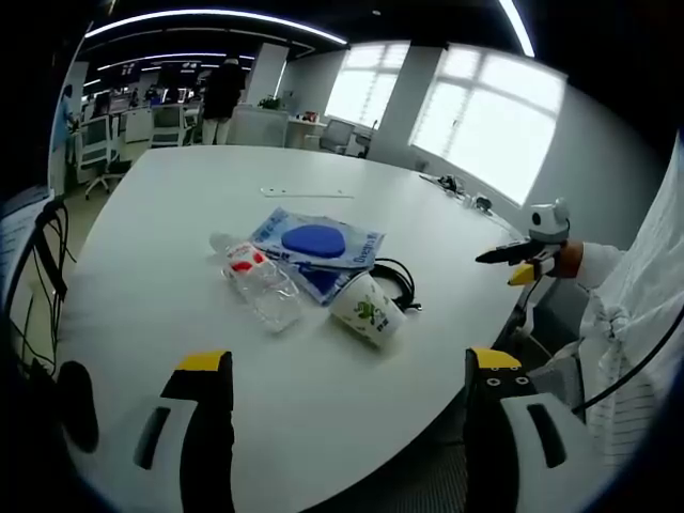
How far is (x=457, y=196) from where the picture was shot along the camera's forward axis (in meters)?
1.50

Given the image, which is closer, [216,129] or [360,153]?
[216,129]

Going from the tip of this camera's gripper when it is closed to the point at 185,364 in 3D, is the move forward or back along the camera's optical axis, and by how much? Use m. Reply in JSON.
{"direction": "back", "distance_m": 0.052}

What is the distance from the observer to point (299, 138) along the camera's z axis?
3.20m

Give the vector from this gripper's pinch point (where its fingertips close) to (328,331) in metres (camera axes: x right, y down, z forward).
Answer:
(-0.023, 0.049, 0.154)

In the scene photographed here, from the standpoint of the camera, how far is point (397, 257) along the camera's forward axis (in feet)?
1.60

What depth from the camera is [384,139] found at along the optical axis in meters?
3.06

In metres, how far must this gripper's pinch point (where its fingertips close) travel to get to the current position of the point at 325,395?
0.13

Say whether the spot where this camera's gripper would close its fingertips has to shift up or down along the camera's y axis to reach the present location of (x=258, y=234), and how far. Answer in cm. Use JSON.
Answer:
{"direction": "up", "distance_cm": 8.5}

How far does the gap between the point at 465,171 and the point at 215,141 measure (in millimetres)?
3001

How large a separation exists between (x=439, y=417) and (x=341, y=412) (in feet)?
0.43

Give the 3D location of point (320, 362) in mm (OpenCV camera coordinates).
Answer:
(-33, 125, 238)

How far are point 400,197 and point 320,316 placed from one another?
2.396 ft

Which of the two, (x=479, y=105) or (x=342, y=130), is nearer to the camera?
(x=479, y=105)

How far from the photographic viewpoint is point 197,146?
761 mm

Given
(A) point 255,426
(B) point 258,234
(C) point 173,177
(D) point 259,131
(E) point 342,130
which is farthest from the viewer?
(E) point 342,130

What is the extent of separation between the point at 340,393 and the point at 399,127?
3343mm

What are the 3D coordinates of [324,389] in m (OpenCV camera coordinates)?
(-0.026, 0.145, 0.211)

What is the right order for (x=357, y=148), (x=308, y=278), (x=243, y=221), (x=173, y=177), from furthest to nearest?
1. (x=357, y=148)
2. (x=173, y=177)
3. (x=243, y=221)
4. (x=308, y=278)

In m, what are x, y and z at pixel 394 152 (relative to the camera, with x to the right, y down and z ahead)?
(0.665, -1.465, 2.958)

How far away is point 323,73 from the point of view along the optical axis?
388.9 centimetres

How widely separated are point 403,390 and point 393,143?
3283mm

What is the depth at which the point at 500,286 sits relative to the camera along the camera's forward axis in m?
0.54

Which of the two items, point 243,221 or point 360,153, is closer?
point 243,221

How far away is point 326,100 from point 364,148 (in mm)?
2091

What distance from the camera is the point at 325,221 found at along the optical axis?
16.21 inches

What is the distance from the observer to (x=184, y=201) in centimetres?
40.7
